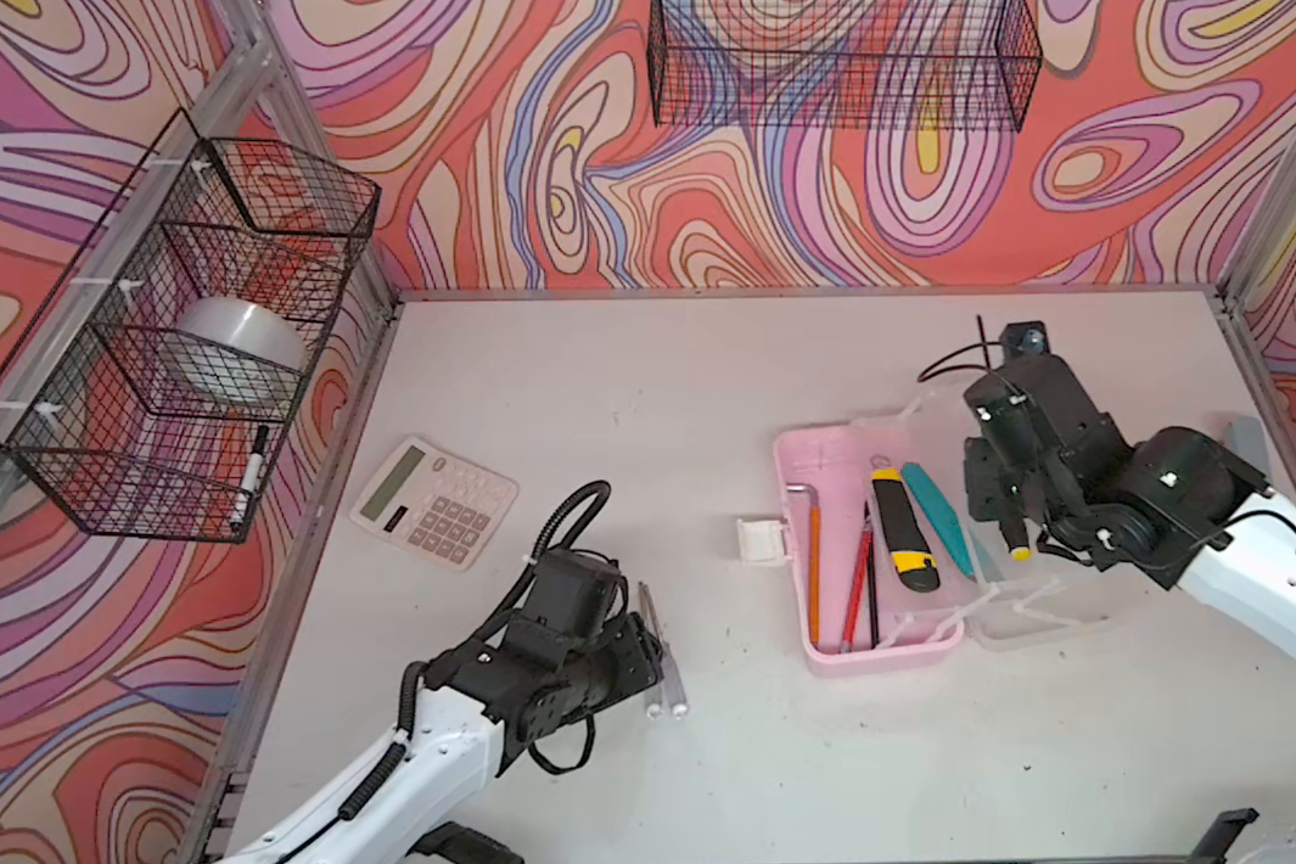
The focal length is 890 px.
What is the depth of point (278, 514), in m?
1.014
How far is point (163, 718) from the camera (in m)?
0.823
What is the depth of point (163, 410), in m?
0.771
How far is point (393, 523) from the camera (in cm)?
97.8
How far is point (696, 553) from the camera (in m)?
0.978
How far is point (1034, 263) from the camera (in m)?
1.249
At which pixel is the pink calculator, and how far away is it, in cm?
(428, 498), 99.9 cm
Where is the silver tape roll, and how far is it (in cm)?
(233, 332), 75.0 cm
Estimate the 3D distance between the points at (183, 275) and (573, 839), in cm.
61.9
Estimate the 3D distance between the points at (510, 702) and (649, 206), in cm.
74.1
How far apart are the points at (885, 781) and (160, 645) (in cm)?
68.2
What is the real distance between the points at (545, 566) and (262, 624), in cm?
51.3
